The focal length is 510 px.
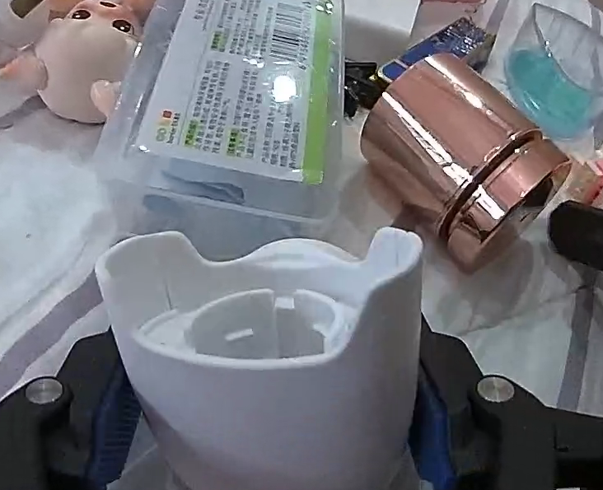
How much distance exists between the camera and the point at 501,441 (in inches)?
2.73

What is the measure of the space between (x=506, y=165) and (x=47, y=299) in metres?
0.124

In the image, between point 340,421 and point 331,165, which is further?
point 331,165

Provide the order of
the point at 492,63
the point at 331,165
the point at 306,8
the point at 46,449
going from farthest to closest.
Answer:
the point at 492,63, the point at 306,8, the point at 331,165, the point at 46,449

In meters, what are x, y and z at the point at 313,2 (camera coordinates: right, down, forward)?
(0.005, -0.075, 0.145)

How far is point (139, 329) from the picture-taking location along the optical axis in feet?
0.266

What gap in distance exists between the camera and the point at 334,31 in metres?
0.143

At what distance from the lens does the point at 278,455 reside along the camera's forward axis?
7.6cm

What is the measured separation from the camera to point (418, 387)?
87 millimetres

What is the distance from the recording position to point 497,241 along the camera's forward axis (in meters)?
0.135

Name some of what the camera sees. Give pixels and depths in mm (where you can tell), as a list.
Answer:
- white cup-shaped holder (268, 361)
- label (236, 90): 123 mm
- doll (87, 49): 136 mm
- rose-gold canister (458, 147): 132 mm

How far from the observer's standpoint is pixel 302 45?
0.136 meters

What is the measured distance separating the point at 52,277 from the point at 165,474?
5.8cm

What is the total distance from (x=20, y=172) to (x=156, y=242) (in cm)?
7.5

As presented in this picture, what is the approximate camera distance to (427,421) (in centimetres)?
8.3

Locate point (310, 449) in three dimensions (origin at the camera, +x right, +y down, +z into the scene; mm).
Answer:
(2, 32, 75)

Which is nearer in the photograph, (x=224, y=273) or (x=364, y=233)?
(x=224, y=273)

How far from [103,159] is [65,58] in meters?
0.051
